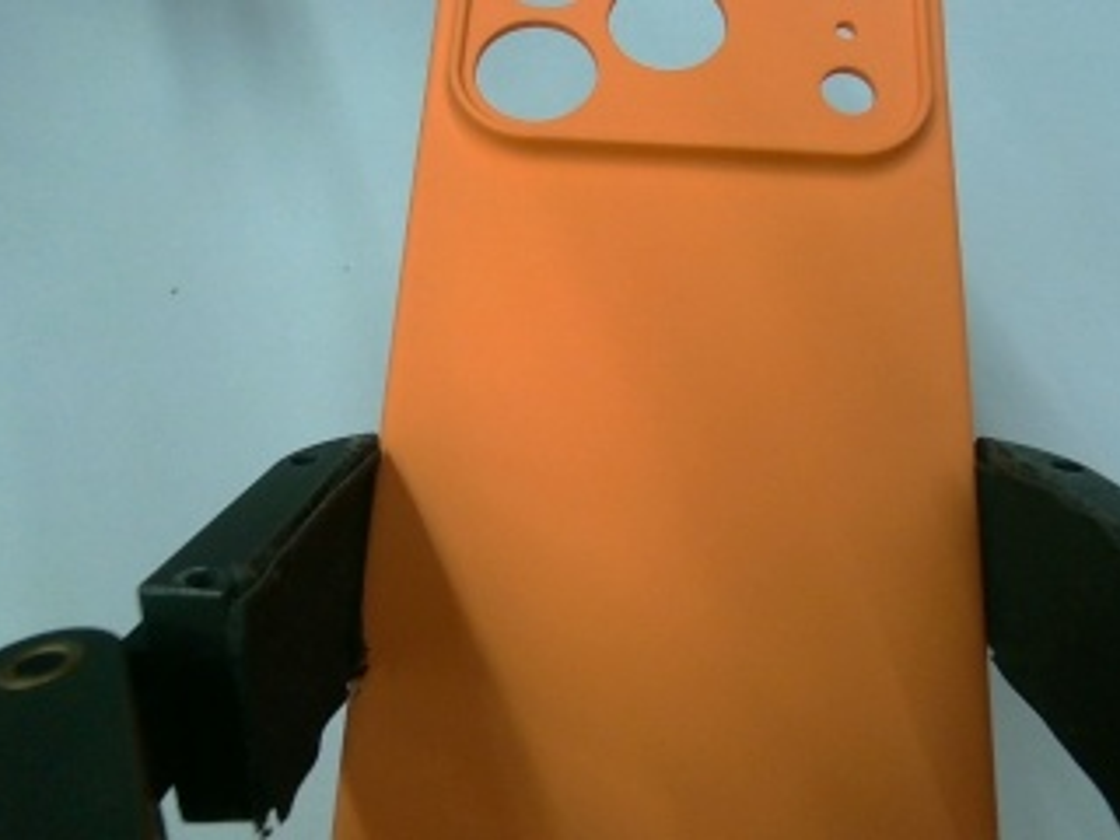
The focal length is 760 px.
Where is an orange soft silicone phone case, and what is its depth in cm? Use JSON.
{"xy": [680, 649], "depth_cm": 7.8}
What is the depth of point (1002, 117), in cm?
21.3
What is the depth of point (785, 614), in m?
0.078
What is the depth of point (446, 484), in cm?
8.3
